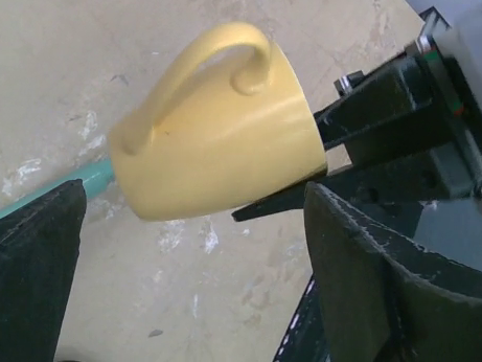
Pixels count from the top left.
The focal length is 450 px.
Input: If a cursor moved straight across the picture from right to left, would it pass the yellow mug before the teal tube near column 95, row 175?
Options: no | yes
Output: yes
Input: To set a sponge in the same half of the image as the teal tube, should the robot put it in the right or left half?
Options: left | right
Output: left
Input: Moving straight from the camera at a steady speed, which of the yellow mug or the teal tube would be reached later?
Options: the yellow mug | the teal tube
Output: the teal tube
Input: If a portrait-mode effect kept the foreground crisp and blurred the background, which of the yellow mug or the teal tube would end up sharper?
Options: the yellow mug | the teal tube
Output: the yellow mug
